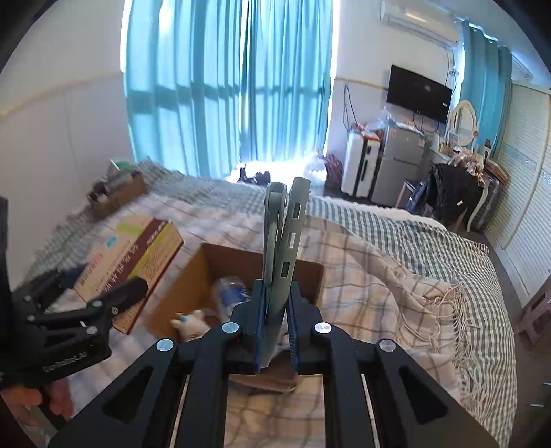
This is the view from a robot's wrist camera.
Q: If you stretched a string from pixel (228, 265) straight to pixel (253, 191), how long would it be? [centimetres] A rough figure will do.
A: Roughly 35 cm.
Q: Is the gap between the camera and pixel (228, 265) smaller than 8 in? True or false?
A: False.
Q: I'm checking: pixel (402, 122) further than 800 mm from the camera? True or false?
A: True.
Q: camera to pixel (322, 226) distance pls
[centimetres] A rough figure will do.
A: Roughly 52 cm.
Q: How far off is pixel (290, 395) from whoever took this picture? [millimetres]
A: Roughly 247 mm.
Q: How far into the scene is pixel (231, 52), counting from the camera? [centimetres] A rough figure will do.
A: Roughly 142 cm.
